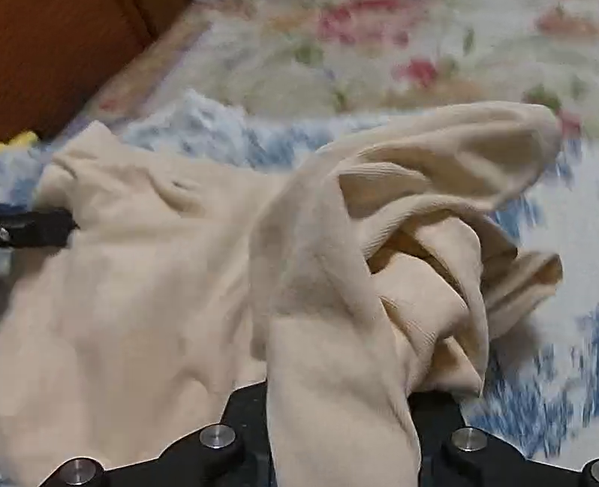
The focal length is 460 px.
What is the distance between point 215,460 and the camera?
7.5 cm

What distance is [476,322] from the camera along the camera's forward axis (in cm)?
10.2

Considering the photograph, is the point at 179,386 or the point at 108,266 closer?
the point at 179,386

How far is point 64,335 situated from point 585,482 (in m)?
0.184

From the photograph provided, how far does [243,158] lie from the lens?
0.270 m

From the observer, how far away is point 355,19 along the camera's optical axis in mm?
977

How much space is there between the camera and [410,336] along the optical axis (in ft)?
0.306

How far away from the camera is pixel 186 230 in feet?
0.588

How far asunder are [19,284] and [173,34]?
3.708 ft

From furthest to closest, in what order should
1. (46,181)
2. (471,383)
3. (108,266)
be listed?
1. (46,181)
2. (108,266)
3. (471,383)

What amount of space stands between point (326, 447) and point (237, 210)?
0.391 feet

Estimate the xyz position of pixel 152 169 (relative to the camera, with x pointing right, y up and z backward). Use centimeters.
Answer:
(-6.8, 3.3, -20.4)

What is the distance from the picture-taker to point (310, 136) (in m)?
0.264

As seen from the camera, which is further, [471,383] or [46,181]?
[46,181]

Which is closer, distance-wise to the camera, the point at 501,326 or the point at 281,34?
the point at 501,326

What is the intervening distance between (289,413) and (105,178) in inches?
6.47

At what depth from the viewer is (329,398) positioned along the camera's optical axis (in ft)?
0.267

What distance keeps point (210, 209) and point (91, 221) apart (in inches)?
2.48

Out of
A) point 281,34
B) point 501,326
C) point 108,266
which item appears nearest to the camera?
point 501,326

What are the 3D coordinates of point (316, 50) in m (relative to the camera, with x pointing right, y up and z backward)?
(0.031, 0.406, -0.916)

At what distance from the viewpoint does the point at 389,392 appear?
0.079 metres

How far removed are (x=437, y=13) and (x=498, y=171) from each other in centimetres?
95.6

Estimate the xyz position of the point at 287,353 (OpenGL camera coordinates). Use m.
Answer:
(-0.003, -0.022, -0.089)
